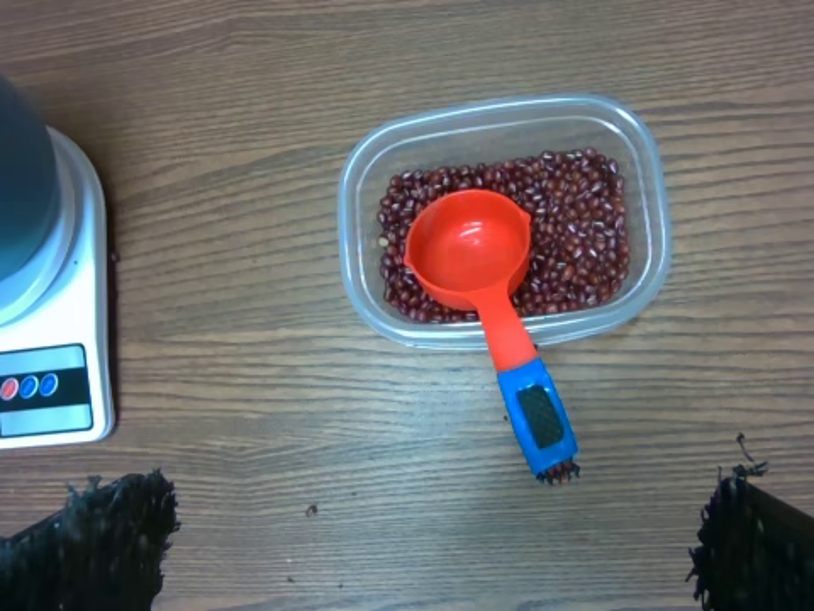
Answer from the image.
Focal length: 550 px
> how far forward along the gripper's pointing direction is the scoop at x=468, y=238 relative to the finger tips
0.221 metres
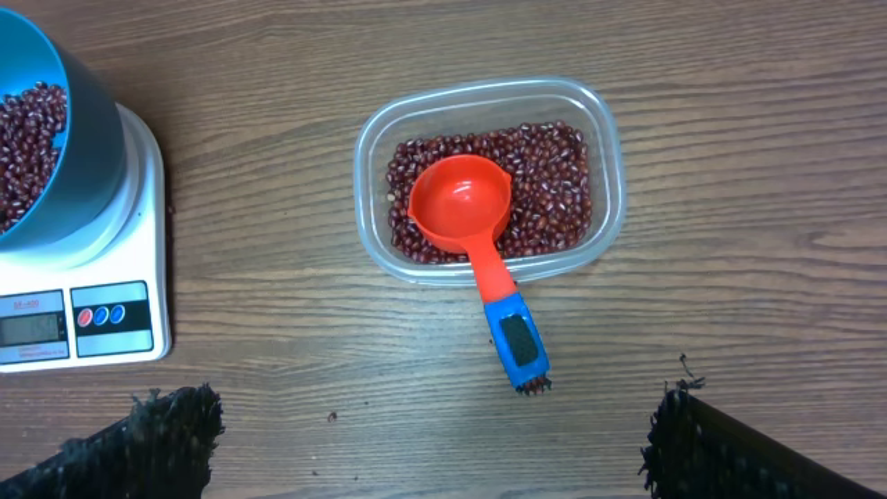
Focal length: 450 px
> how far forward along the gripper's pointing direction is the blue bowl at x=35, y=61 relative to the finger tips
0.288 metres
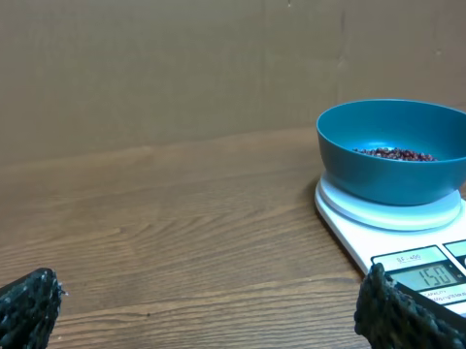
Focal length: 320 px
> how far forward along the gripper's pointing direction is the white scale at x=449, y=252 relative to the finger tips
0.156 metres
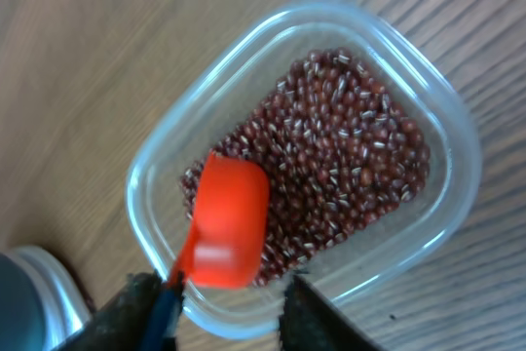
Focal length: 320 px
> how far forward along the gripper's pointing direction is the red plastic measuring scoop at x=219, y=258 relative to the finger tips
0.044 metres
